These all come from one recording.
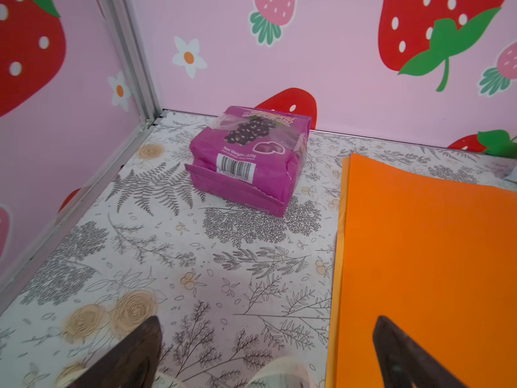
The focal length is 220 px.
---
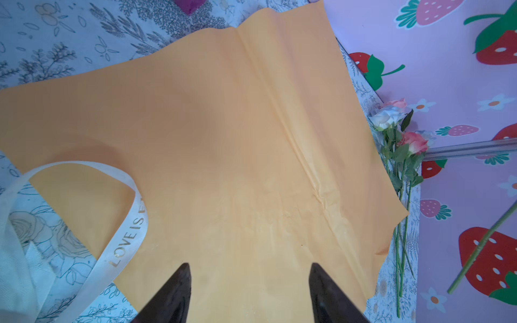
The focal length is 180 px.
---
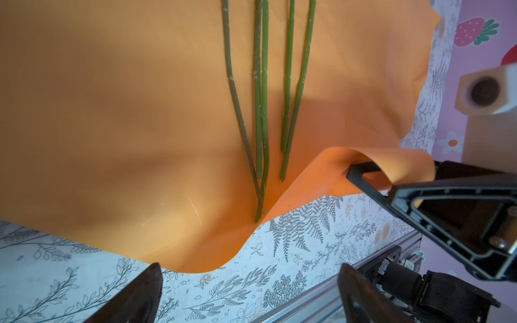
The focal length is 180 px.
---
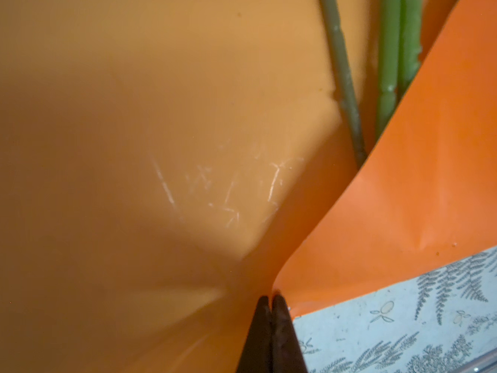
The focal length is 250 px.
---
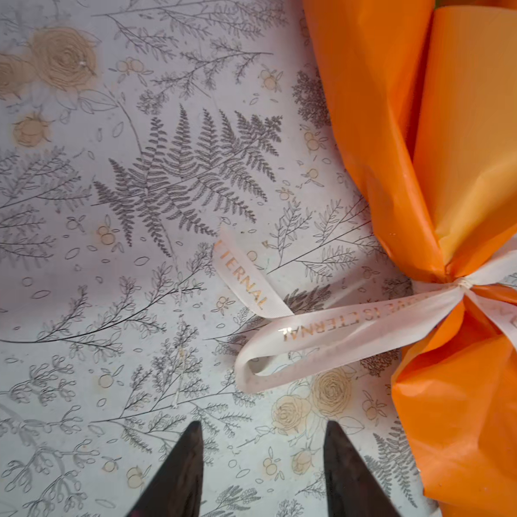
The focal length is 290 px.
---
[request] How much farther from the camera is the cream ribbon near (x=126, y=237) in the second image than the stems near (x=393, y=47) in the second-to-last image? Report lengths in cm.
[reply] 9.4cm
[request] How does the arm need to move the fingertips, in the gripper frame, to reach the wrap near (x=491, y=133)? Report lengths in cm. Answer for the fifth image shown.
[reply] 15.0cm right, then 7.8cm up, then 14.2cm forward
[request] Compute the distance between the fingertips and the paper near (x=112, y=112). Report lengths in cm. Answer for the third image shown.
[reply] ~12.4cm
